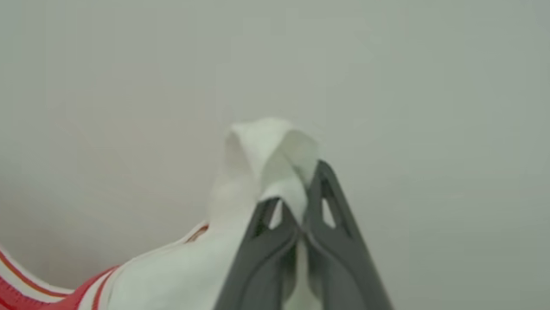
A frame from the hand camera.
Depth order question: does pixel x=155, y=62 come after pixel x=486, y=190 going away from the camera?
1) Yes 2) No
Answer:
1
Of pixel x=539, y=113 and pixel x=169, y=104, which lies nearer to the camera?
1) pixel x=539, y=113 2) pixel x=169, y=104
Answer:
1
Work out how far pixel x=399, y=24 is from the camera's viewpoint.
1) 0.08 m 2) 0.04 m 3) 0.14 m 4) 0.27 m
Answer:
4
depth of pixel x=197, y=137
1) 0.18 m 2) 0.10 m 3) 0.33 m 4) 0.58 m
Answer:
3
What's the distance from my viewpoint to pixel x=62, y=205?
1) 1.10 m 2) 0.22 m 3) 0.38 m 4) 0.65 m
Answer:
3
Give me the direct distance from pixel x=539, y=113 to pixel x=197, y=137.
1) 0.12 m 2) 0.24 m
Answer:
2
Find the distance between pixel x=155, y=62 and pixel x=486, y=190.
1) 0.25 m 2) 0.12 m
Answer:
1
